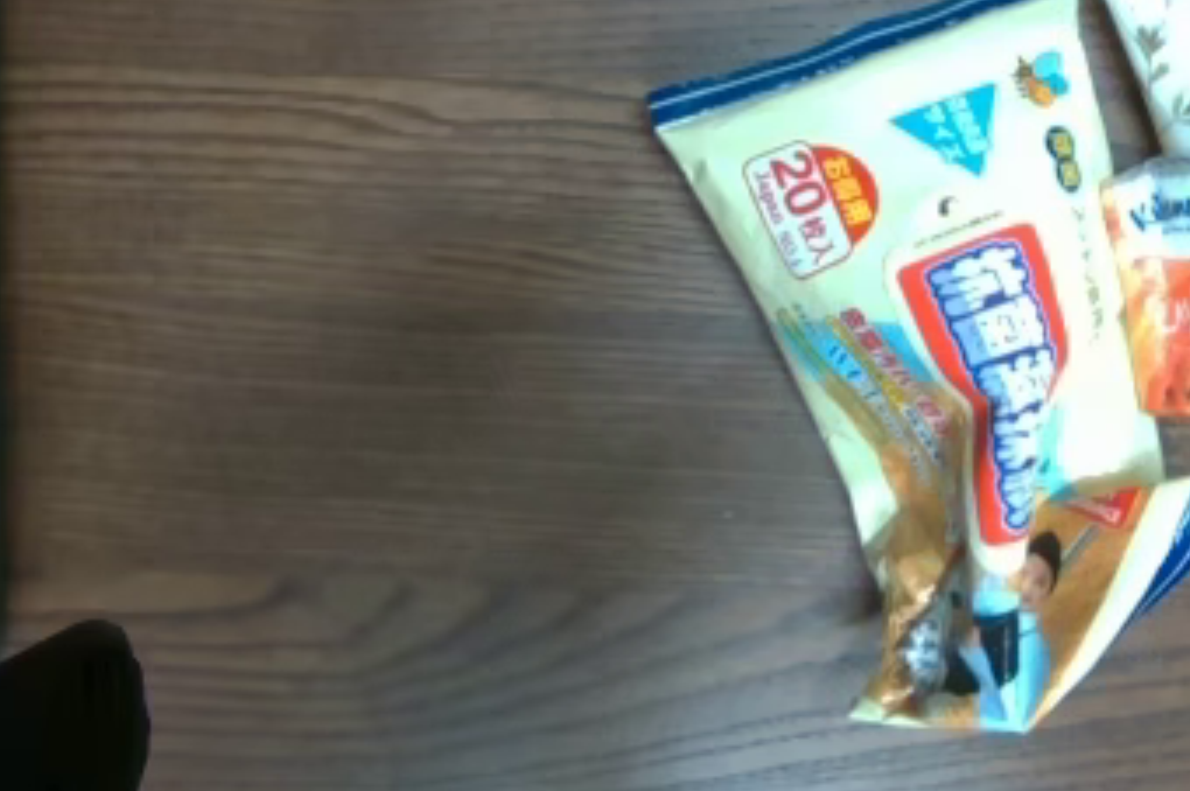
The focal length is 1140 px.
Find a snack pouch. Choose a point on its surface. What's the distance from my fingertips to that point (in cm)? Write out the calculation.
Where the fingertips would meet: at (705, 688), depth ≈ 9.5 cm
Snack pouch: at (897, 155), depth ≈ 32.5 cm
Ahead = object depth - fingertip depth = 32.5 - 9.5 = 23.0 cm
Right of the fingertips ≈ 5.2 cm
Down from the fingertips ≈ -7.1 cm
Straight-line distance = √(ahead² + right² + down²) = √(23.0² + 5.2² + (-7.1)²) = 24.6 cm
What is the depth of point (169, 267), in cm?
36.0
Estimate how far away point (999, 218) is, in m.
0.33
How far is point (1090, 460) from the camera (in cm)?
34.2
